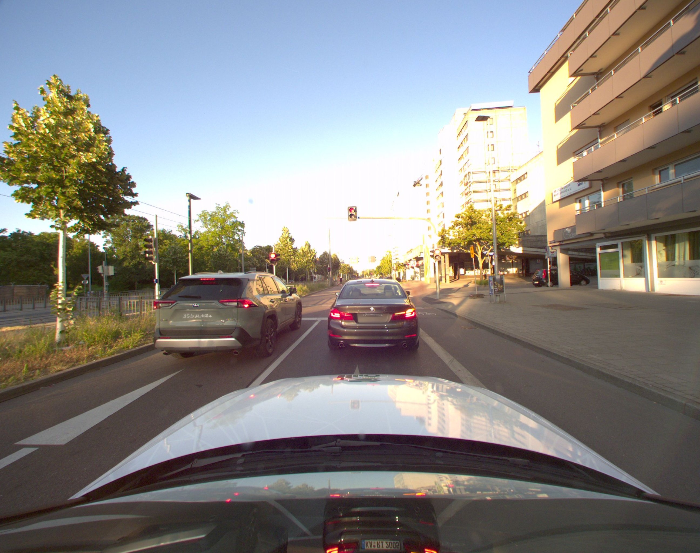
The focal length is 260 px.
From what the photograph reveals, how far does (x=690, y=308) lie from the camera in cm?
755

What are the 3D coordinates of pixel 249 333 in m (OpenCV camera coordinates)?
(-1.78, 0.99, 4.45)

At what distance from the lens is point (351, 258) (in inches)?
2969

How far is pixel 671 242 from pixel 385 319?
15.0m

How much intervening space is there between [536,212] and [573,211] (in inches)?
1435

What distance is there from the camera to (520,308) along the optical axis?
31.3 ft

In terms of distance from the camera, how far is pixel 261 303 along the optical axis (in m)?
4.84

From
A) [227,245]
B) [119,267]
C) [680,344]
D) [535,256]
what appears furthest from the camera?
[227,245]

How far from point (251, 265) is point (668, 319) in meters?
75.5

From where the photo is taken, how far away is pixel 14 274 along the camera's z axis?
32.3 meters

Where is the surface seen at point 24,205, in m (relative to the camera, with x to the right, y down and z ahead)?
(-7.64, -1.59, 6.05)

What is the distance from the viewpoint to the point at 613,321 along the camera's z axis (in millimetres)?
6623

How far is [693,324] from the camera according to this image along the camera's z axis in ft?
18.9

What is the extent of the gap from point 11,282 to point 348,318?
52574 mm

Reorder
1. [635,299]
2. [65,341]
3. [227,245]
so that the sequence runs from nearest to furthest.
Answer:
[65,341] < [635,299] < [227,245]

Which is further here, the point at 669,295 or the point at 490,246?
the point at 490,246

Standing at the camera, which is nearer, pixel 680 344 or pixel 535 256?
pixel 680 344

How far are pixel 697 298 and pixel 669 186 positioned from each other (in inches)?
158

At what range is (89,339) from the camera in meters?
6.04

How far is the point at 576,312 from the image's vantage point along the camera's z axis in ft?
27.0

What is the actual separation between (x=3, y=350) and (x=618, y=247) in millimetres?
22036

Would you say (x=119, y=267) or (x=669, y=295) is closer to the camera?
(x=669, y=295)

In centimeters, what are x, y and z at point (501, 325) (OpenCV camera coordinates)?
(402, 136, 718)
